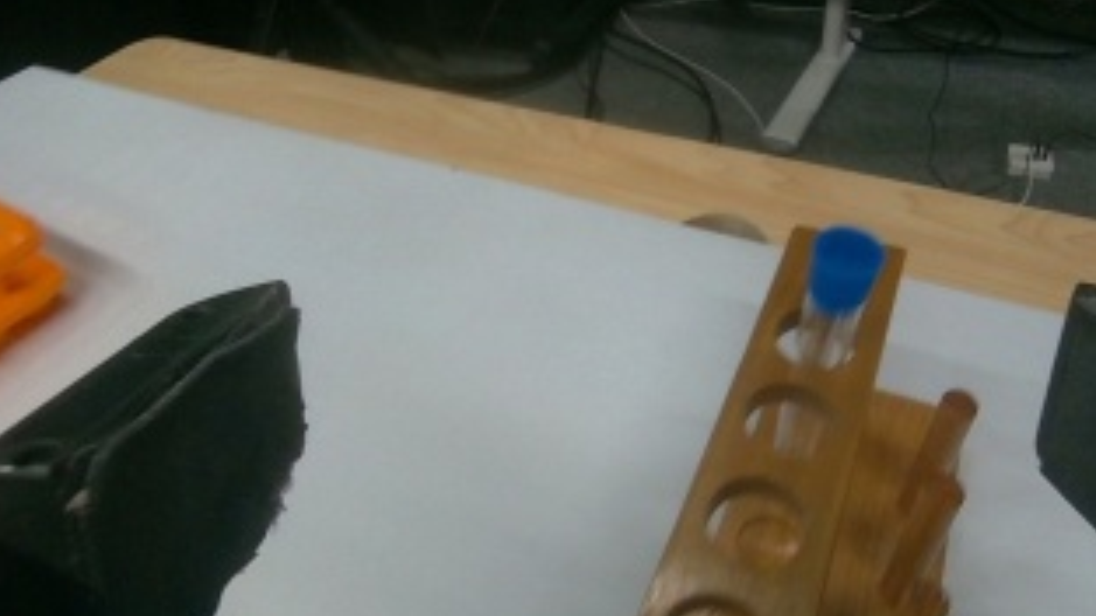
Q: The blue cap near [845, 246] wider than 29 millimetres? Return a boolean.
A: False
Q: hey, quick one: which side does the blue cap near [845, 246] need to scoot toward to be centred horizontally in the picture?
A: Left.
